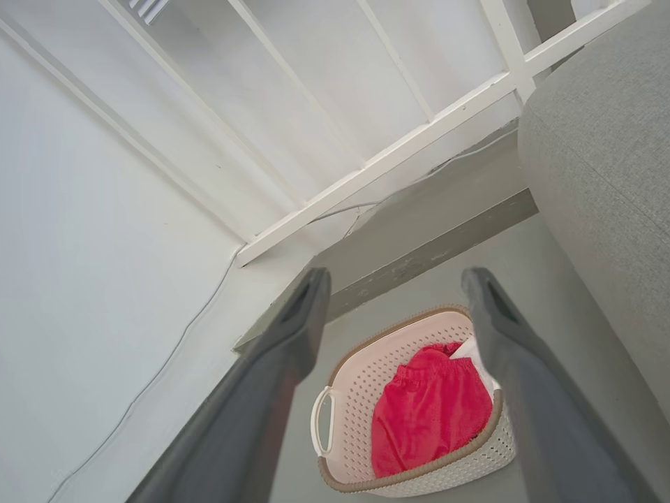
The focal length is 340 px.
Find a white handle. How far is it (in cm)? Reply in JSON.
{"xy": [325, 393], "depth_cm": 55.3}
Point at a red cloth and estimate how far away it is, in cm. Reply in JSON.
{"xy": [433, 404], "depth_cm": 49.2}
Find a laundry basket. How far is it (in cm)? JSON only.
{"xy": [362, 374], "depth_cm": 60.0}
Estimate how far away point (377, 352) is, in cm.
59.2
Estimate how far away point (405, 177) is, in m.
1.07
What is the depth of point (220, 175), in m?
0.92
